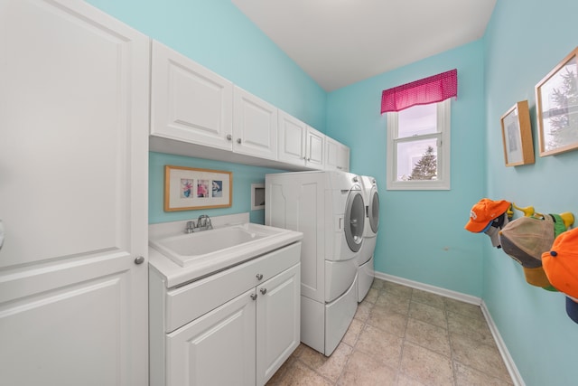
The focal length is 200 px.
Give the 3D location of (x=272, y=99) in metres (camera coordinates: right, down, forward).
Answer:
(-0.19, -1.05, 2.20)

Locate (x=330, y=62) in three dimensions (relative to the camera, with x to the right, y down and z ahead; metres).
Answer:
(0.53, -1.69, 2.53)

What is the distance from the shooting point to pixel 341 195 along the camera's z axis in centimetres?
158

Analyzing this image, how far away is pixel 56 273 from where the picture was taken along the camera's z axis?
0.64m

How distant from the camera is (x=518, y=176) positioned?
1281 mm

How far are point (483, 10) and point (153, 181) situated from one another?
3.18 meters

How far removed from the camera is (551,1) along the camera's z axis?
0.95 m

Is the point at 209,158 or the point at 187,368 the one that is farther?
the point at 209,158

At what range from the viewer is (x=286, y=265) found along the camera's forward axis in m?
1.34

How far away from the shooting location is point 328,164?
7.97 feet

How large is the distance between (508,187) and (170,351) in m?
2.29

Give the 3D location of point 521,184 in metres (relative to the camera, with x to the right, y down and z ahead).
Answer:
(1.48, -0.05, 1.24)

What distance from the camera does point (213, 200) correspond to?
1631mm

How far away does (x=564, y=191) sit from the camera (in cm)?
85

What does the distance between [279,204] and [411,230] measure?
73.9 inches

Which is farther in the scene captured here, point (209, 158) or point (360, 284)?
point (360, 284)

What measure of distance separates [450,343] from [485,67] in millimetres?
2736

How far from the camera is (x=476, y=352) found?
1.52 m

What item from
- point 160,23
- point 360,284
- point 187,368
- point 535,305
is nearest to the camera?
point 187,368

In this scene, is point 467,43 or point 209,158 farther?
point 467,43

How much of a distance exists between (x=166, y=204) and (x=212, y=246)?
1.46 ft

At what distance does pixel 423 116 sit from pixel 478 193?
3.69 ft

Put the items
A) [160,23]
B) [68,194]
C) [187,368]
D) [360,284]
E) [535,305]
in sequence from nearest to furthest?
[68,194], [187,368], [535,305], [160,23], [360,284]
